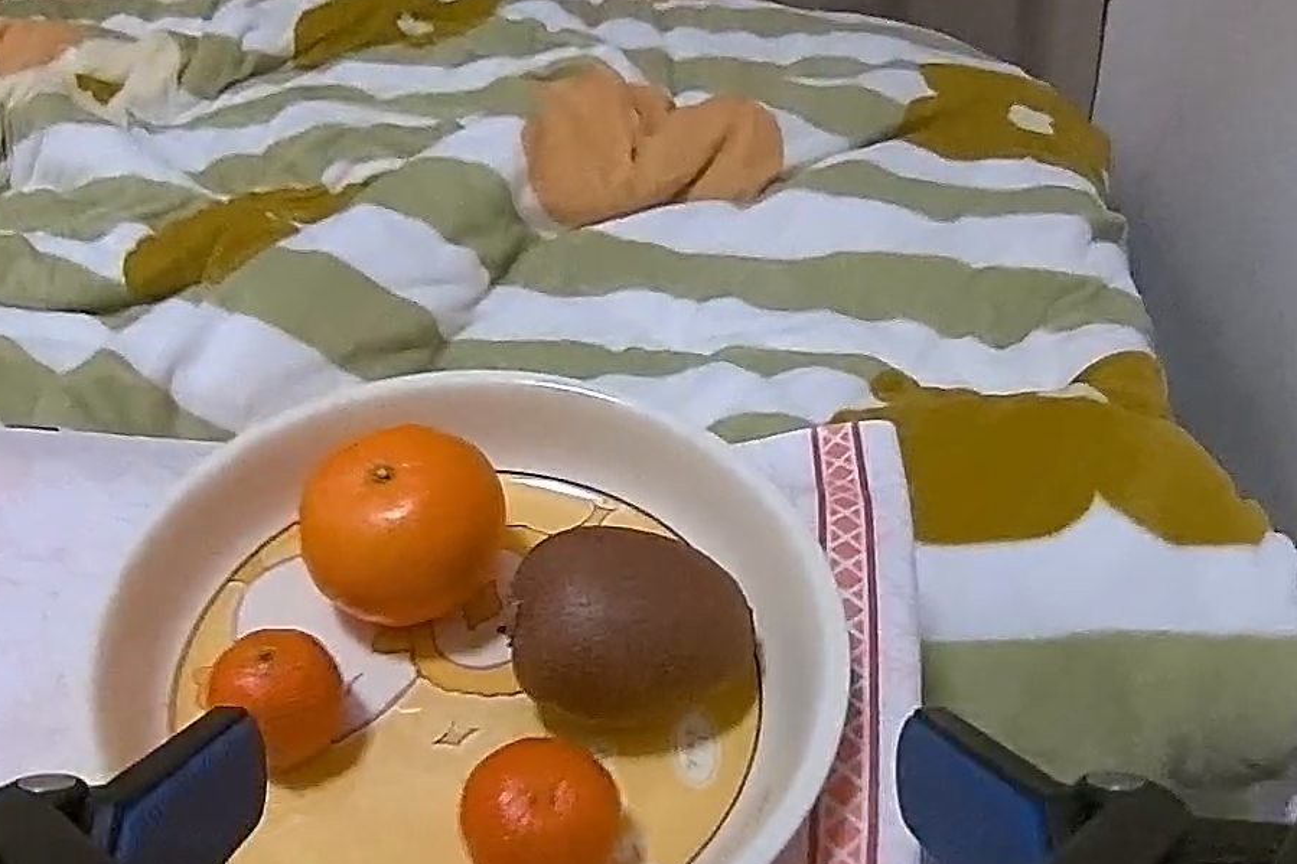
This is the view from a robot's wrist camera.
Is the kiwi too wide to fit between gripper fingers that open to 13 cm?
No.
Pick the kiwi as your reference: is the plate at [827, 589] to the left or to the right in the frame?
Right.
